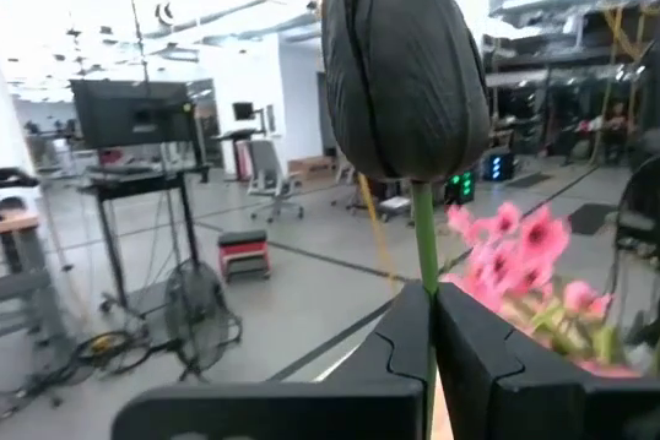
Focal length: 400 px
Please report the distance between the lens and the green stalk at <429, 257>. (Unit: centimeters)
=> 10.2 centimeters
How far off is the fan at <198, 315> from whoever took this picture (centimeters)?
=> 200.0 centimeters
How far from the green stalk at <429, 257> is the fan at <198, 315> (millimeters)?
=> 2181 millimeters
